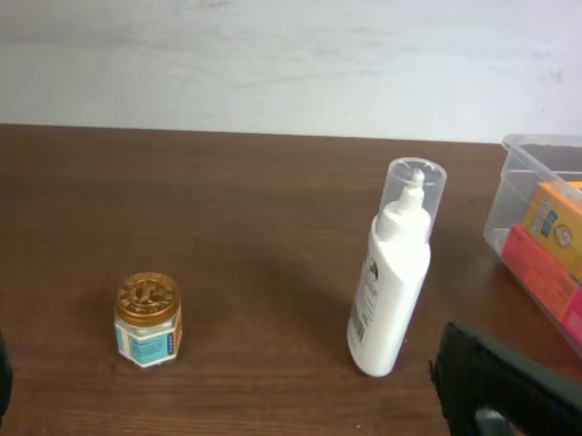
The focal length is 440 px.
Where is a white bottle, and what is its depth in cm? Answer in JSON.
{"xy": [399, 253], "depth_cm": 23.9}
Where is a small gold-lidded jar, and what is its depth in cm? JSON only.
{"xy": [148, 328], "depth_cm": 26.6}
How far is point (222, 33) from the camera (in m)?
0.57
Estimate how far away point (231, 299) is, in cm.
34.7
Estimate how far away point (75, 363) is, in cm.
29.2
